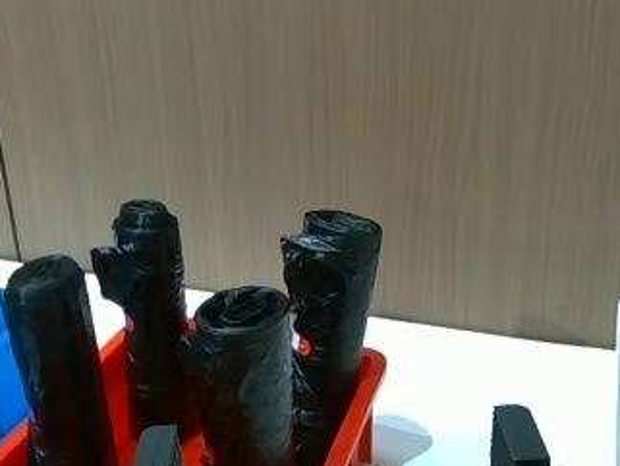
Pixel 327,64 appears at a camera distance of 23.2 inches.
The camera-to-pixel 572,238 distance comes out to 23.0 inches.
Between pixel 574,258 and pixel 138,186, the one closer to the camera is pixel 574,258.
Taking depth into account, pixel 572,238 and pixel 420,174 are 5.0 inches apart.
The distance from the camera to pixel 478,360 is 23.7 inches.
